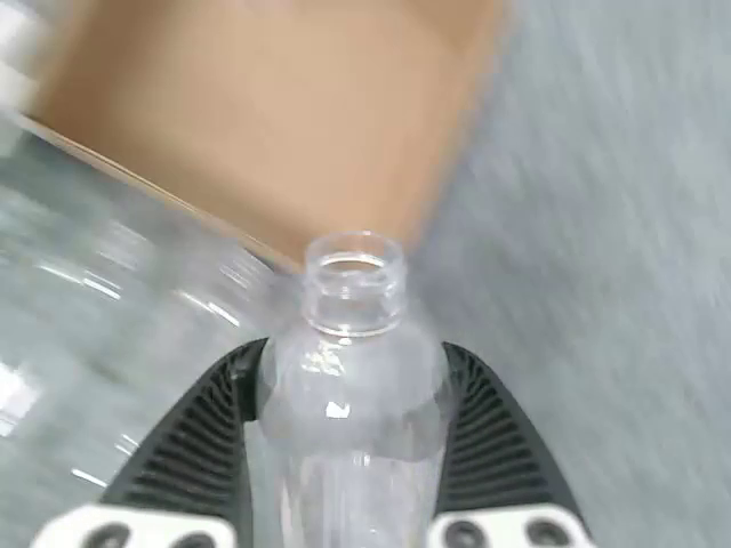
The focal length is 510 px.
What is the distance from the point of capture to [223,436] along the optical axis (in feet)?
0.32

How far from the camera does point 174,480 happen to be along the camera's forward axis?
0.09 metres

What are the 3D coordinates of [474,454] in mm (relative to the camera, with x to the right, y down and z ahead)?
(18, 33, 94)

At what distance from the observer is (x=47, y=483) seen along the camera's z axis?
0.23 meters

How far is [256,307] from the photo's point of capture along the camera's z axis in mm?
249

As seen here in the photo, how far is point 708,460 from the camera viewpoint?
30.4 cm

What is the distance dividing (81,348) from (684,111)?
35.1cm

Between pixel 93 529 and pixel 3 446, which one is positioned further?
pixel 3 446

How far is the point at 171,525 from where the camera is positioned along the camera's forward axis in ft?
0.24

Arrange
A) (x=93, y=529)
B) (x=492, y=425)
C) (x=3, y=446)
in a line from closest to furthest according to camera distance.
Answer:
(x=93, y=529) → (x=492, y=425) → (x=3, y=446)

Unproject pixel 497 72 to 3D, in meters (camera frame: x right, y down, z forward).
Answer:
(0.067, -0.112, 0.285)

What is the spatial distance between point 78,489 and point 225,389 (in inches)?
6.88

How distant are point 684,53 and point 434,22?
0.517ft

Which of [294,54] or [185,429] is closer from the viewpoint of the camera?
[185,429]

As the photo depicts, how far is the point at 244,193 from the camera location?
0.844ft

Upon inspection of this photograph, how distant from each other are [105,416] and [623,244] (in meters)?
0.28

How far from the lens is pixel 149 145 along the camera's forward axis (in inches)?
9.72
